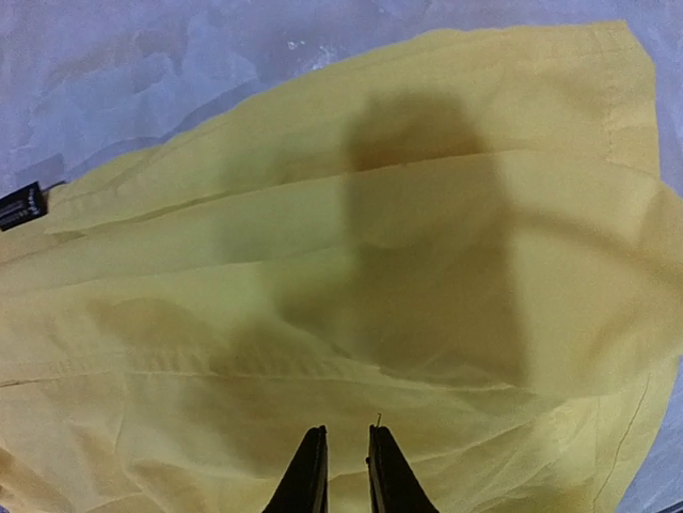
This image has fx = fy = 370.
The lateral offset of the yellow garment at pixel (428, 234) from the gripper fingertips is 1 inch to the right.
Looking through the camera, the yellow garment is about 5 inches away.
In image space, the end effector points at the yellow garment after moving up.
